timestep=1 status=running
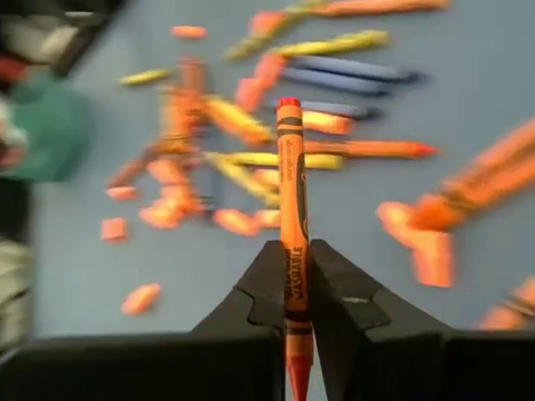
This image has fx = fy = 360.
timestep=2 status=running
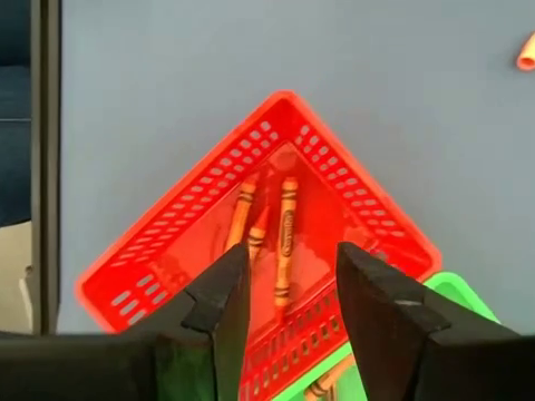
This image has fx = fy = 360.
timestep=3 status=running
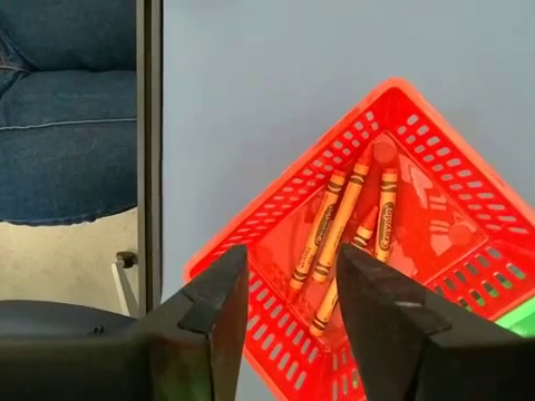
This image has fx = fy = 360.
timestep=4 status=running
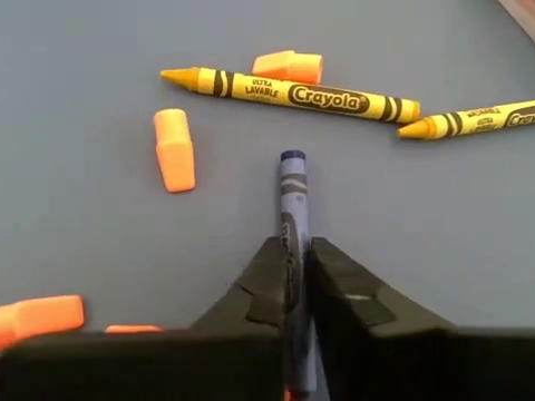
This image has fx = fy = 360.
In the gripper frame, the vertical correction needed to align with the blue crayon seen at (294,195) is 0.020 meters up.
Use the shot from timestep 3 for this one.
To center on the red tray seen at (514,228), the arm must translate right.
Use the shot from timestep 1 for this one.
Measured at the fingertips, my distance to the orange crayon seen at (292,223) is 0.015 meters.
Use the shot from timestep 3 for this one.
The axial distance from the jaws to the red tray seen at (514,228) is 0.056 meters.
